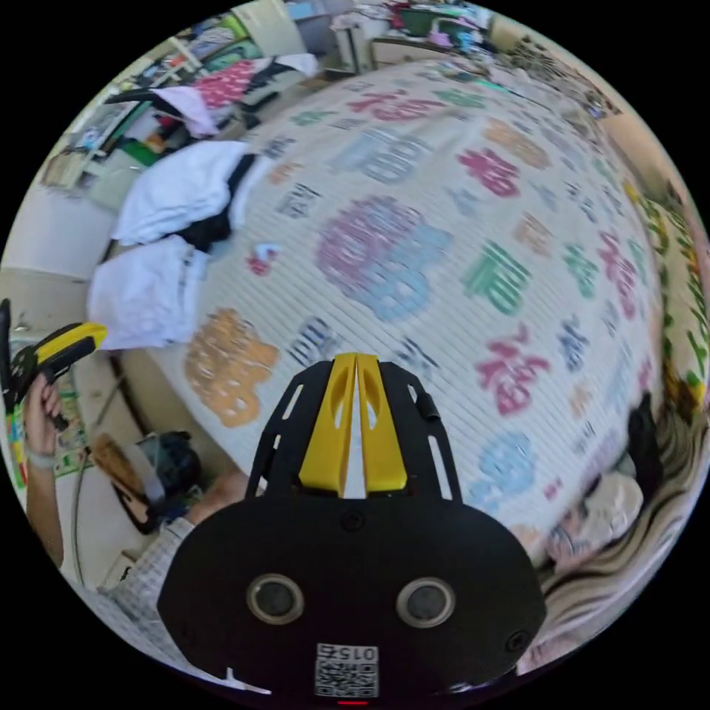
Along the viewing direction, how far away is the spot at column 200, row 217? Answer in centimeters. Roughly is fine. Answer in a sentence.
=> The spot at column 200, row 217 appears at a camera distance of 15 cm.
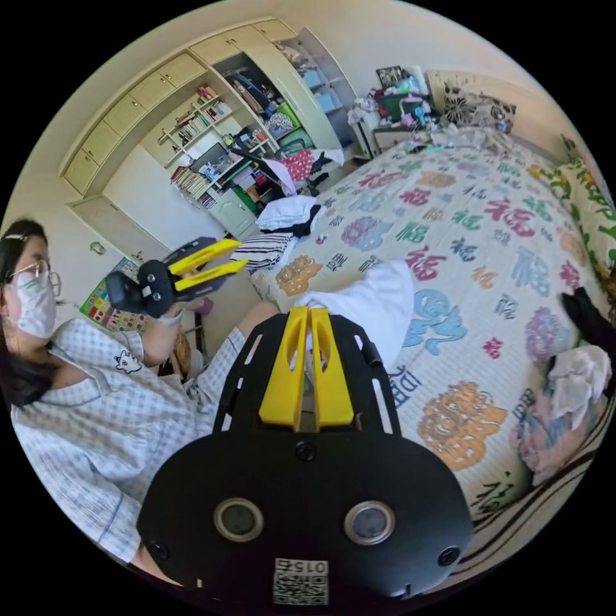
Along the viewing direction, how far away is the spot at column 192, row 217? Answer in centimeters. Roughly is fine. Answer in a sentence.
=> The spot at column 192, row 217 appears at a camera distance of 194 cm.
